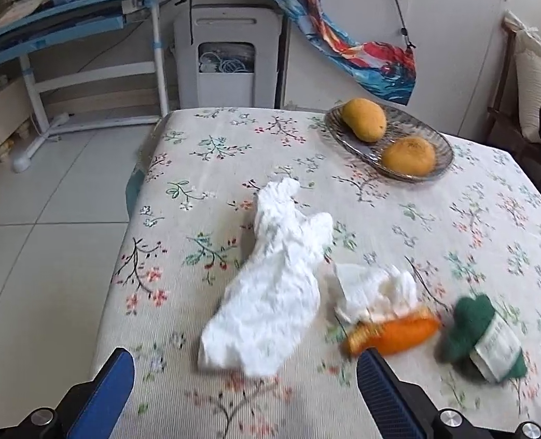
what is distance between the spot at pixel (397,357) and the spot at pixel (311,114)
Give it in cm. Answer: Approximately 28.1 centimetres.
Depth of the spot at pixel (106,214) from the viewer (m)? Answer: 0.821 metres, roughly.
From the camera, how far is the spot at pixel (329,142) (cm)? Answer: About 31.8 centimetres.
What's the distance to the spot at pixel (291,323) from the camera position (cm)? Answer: About 15.8 centimetres.
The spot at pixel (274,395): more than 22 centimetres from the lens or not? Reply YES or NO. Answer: NO.
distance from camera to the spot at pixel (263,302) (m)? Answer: Depth: 0.158 metres.
